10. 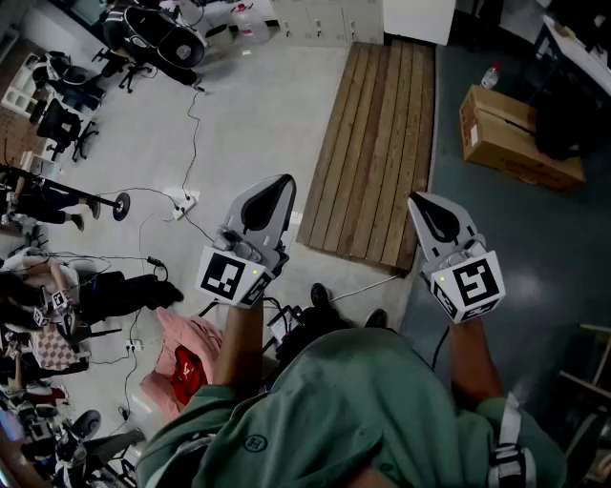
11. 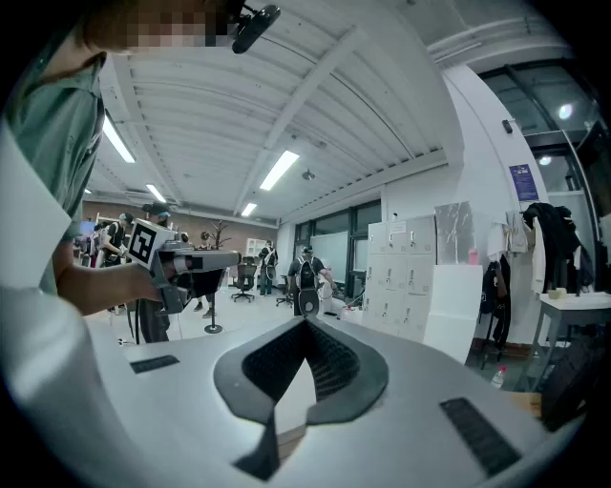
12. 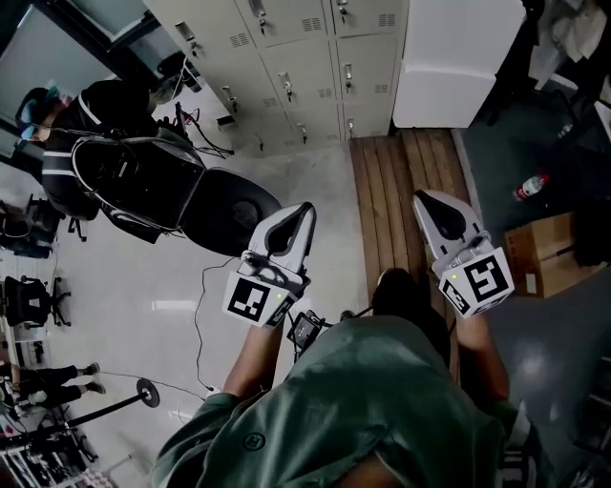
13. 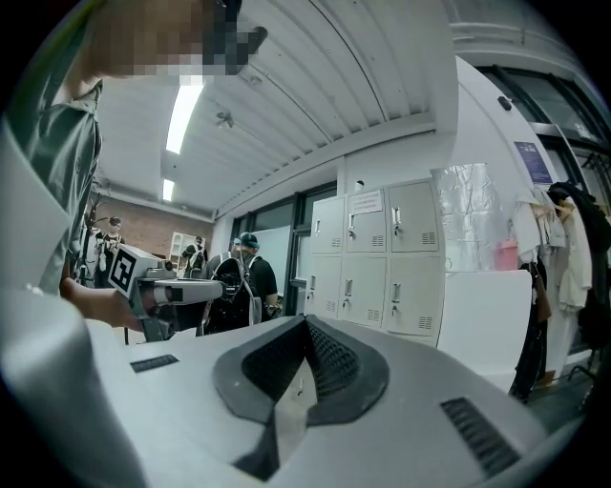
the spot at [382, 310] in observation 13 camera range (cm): 73
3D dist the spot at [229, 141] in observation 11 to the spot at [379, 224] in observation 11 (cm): 255
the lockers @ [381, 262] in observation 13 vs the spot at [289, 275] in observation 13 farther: spot at [289, 275] in observation 13
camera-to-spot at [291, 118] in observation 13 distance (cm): 135
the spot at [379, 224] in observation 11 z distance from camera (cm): 189
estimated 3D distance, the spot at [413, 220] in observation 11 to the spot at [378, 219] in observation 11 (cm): 133
